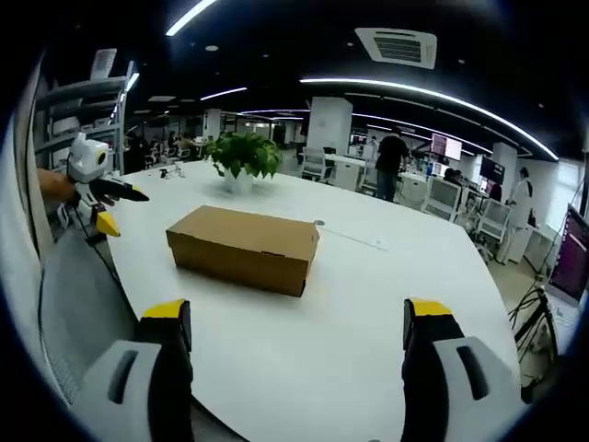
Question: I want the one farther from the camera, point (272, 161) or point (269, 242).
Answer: point (272, 161)

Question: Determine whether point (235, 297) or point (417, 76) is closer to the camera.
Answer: point (235, 297)

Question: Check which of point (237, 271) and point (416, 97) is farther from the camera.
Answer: point (416, 97)

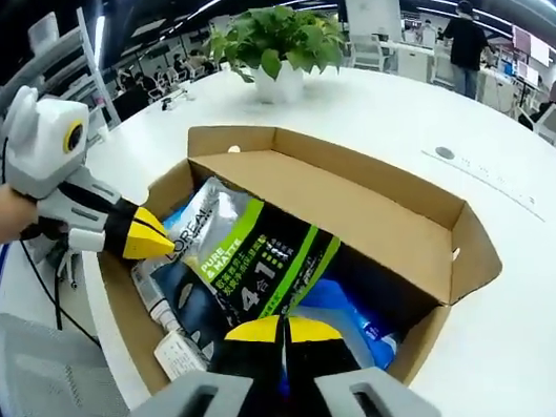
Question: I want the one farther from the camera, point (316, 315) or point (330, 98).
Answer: point (330, 98)

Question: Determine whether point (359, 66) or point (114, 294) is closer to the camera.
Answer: point (114, 294)

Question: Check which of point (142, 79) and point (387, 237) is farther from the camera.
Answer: point (142, 79)

